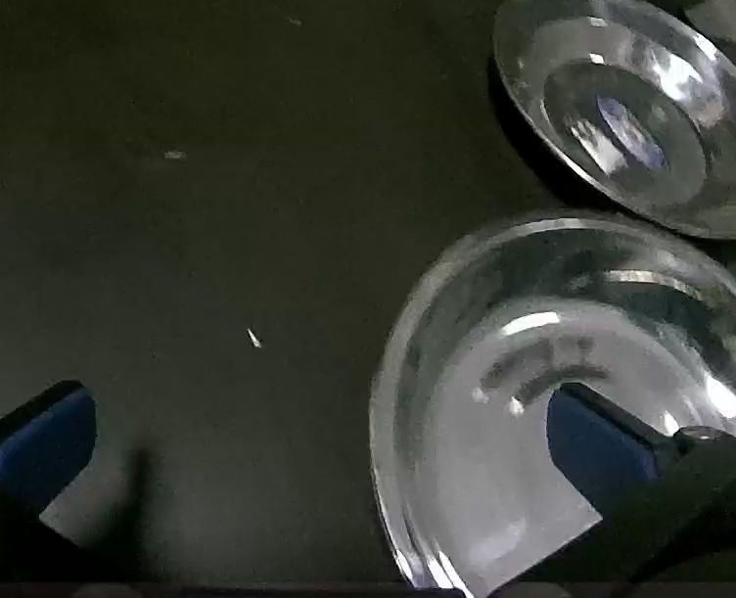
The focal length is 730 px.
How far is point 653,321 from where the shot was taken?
251 millimetres

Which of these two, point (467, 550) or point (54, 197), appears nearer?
point (467, 550)

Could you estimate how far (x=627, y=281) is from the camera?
249 millimetres

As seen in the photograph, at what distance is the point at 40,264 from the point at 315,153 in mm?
111

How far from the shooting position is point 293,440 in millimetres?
215

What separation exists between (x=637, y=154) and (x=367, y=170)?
0.136 m

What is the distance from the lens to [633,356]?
9.77 inches

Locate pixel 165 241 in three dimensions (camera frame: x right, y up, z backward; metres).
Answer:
(-0.068, 0.019, -0.239)

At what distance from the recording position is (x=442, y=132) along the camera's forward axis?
29.9 centimetres

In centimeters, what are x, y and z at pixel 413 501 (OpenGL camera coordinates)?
(1.2, -5.4, -18.9)

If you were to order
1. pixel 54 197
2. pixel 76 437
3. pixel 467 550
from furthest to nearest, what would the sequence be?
1. pixel 54 197
2. pixel 467 550
3. pixel 76 437

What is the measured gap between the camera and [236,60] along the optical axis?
0.960ft

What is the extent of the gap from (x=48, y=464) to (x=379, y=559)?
109mm

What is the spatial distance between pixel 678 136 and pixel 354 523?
0.251 m

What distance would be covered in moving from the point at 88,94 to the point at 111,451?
0.144m

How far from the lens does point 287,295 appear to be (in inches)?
9.43

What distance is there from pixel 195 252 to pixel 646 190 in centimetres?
19.8

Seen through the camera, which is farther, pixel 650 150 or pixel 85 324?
pixel 650 150

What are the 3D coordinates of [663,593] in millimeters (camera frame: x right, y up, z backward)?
(27, -28, -60)

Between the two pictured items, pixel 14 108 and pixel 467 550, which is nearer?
pixel 467 550

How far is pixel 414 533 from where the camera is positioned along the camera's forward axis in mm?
178

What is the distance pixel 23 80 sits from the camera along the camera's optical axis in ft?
0.850

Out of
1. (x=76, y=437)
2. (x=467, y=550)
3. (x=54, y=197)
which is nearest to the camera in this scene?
(x=76, y=437)
